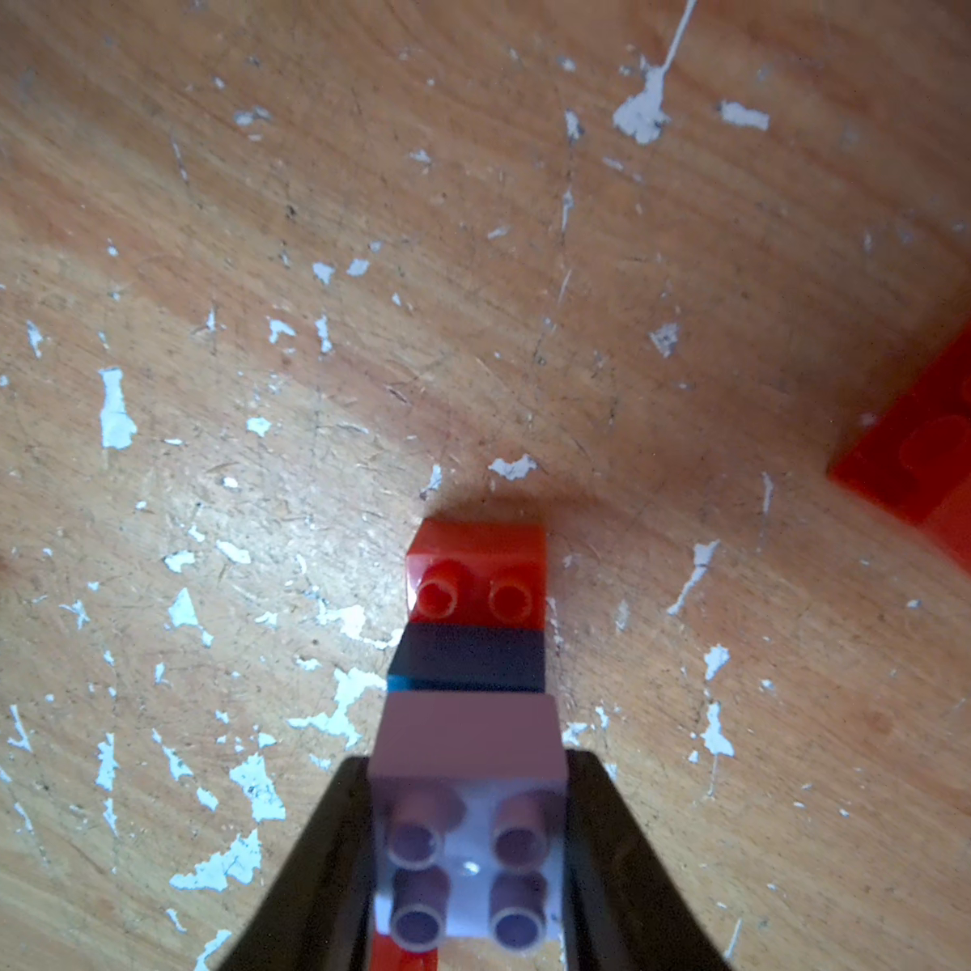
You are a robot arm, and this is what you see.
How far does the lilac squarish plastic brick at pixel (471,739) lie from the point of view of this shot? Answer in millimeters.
91
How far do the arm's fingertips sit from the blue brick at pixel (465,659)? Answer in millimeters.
22
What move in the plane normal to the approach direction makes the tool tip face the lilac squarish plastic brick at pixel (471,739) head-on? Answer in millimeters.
0 to the left; 11 up
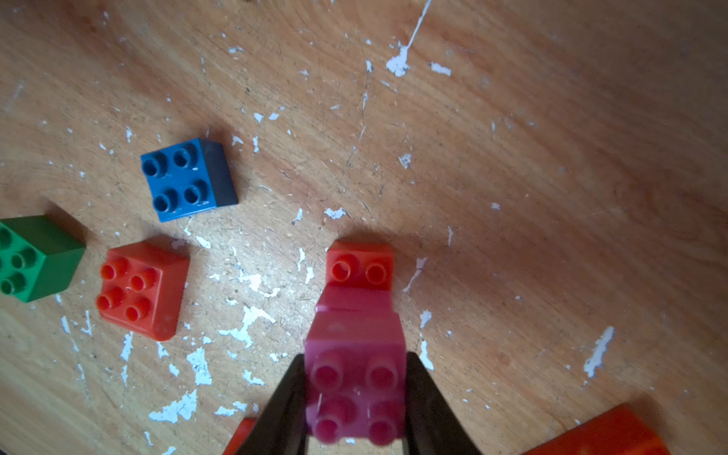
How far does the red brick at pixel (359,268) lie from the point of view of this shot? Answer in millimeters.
117
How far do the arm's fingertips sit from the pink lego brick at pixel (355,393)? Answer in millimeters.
23
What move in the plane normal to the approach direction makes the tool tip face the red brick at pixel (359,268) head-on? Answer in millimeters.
0 to the right; 18 up
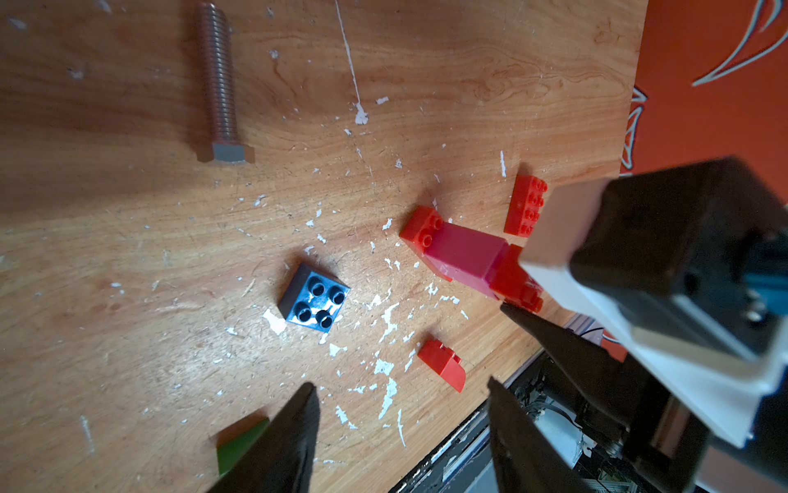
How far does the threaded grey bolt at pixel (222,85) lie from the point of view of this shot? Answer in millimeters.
128
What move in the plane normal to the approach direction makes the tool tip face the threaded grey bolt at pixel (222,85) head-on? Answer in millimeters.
82 to the left; 90 up
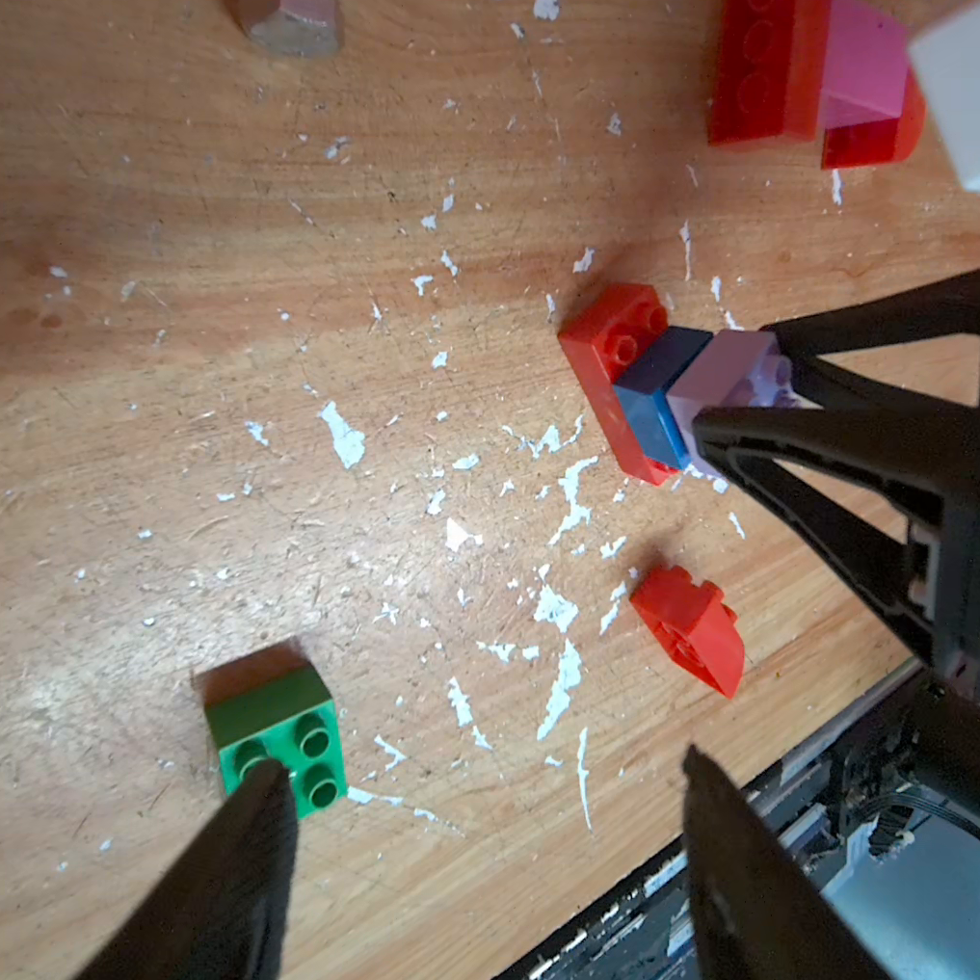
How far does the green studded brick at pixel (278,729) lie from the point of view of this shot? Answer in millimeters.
175
